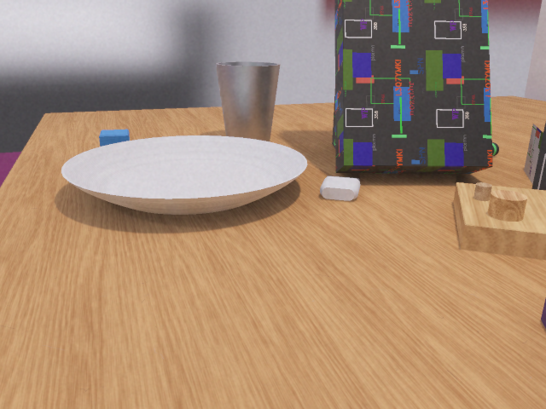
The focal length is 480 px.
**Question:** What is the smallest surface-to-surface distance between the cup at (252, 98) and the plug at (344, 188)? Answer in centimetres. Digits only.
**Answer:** 15.6

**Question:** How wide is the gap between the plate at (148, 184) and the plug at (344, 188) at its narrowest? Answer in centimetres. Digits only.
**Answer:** 1.9

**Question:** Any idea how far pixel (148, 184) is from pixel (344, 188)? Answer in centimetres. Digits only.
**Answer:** 15.8

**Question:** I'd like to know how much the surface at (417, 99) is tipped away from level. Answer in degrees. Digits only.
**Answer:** 66

